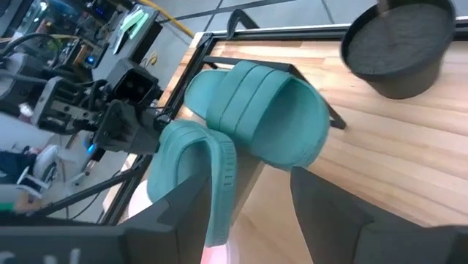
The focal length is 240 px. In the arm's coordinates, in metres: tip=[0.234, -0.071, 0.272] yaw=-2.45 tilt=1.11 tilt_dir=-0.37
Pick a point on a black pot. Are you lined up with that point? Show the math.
Black pot: pixel (398, 48)
Where the gripper would land if it went straight down: (403, 237)
Error right in the image ~ 0.076 m (as if seen from straight overhead; perspective puts the point's pixel left of the landing spot)
Error up in the image ~ 0.207 m
Image right, in the arm's axes = (cos(yaw), sin(yaw)) = (cos(-2.45), sin(-2.45)) = (-0.770, -0.638)
Image up, in the arm's axes = (-sin(yaw), cos(yaw)) = (0.638, -0.770)
Move = error right * image right + error up * image up = 0.076 * (-0.770, -0.638) + 0.207 * (0.638, -0.770) = (0.074, -0.208) m
Target = tip + move = (0.234, -0.071) + (0.074, -0.208) = (0.308, -0.279) m
Length of the move = sqrt(0.074**2 + (-0.208)**2) = 0.221 m
Lined up (within 0.02 m)? 0.221 >= 0.02, so no
